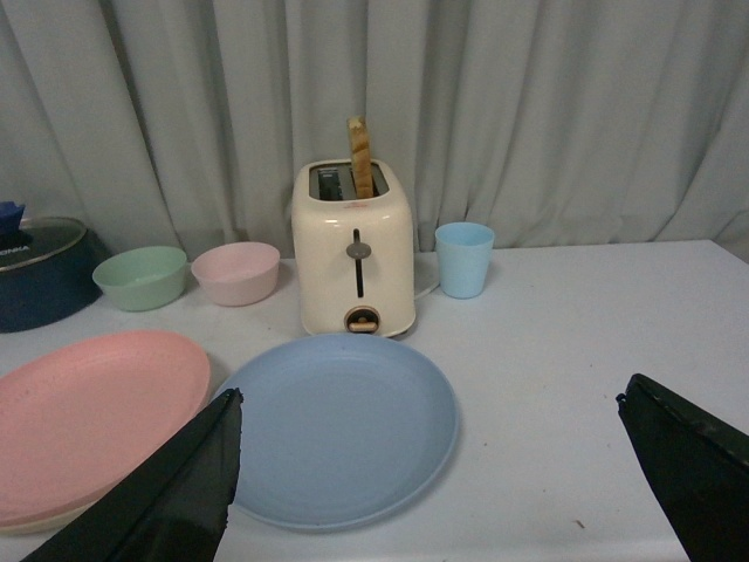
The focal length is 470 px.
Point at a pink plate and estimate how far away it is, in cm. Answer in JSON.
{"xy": [87, 410], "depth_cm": 45.7}
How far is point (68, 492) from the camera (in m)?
0.377
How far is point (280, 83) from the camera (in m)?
0.578
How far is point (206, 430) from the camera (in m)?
0.082
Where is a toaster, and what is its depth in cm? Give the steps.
Position in the image: (352, 242)
Opposite edges: (295, 250), (412, 246)
Size in the image = sqrt((412 - 295)**2 + (250 - 246)**2) = 117 px
True size ~ 12.3 cm
Distance = focal length * true size / size in the image = 470 * 12.3 / 117 = 49.4 cm
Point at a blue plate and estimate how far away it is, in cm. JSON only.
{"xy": [349, 416], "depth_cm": 44.2}
